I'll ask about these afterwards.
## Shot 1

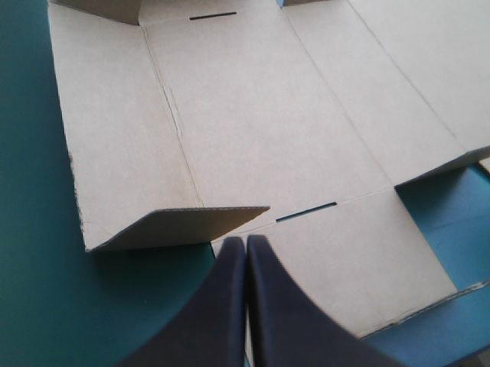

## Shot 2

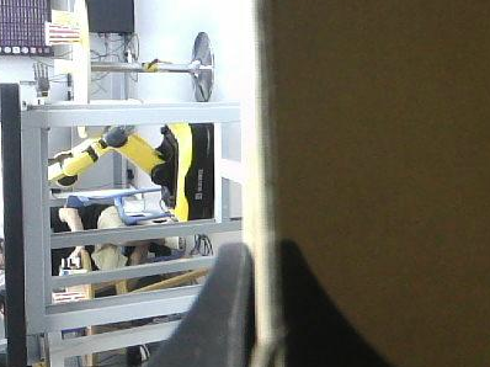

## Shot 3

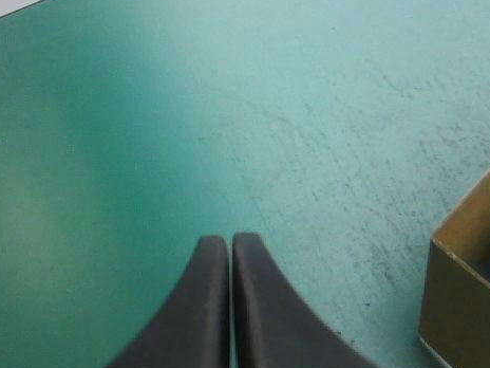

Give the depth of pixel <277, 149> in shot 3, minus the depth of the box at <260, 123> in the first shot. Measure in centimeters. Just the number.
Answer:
8.0
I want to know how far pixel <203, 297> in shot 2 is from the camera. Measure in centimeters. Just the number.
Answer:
9.6
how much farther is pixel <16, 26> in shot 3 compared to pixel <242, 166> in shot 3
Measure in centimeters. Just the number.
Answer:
9.0
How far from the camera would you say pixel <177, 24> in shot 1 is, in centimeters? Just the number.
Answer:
44.4
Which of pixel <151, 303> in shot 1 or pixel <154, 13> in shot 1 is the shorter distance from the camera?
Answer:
pixel <151, 303> in shot 1
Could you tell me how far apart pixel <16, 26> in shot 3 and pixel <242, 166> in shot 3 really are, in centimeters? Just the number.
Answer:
30.6
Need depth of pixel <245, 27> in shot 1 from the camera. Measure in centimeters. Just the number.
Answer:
45.4
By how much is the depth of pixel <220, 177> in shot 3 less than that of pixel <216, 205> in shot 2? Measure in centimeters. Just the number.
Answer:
318.8
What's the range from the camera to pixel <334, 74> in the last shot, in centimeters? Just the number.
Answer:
48.0
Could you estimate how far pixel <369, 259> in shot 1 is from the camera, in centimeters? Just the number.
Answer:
32.0
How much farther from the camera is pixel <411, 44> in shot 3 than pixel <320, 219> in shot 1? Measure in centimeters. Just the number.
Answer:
14.6
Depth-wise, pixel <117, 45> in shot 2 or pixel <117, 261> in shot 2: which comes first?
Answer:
pixel <117, 261> in shot 2
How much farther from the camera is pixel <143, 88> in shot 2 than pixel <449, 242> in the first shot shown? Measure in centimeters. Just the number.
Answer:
517.7
